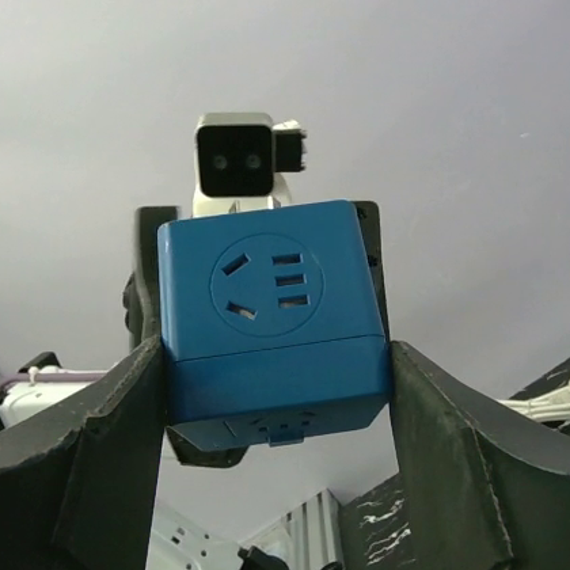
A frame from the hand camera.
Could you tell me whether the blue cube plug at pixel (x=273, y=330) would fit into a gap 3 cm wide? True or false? False.
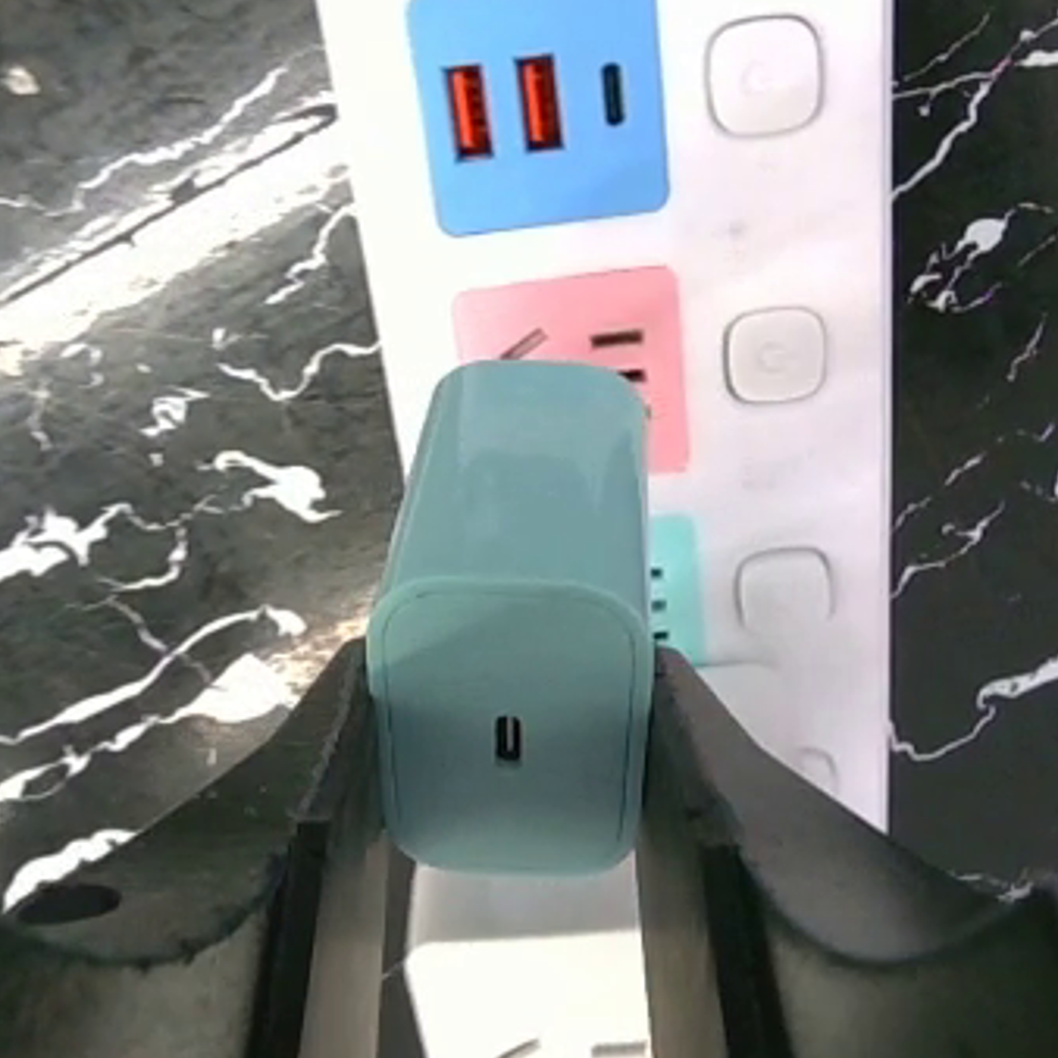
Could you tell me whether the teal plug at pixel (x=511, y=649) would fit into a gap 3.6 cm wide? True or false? True.
